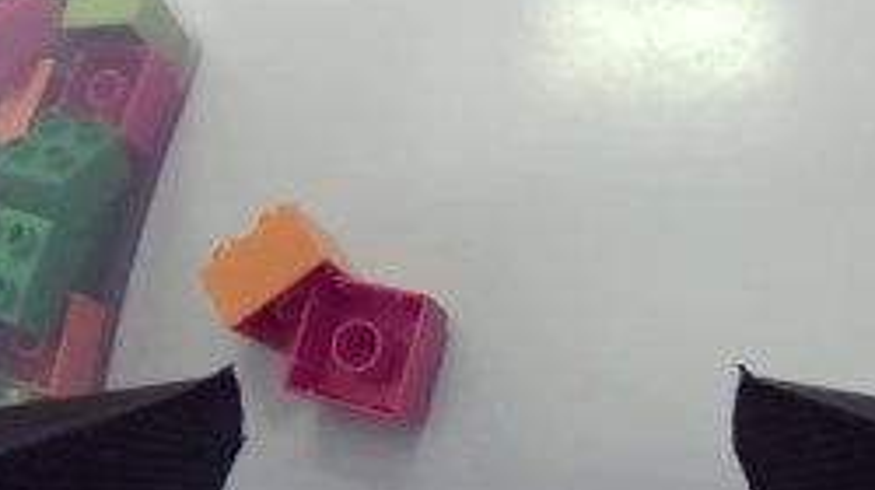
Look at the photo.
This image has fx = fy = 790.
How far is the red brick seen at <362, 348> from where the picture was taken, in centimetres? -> 19.7cm
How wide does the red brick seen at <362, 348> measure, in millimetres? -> 37mm
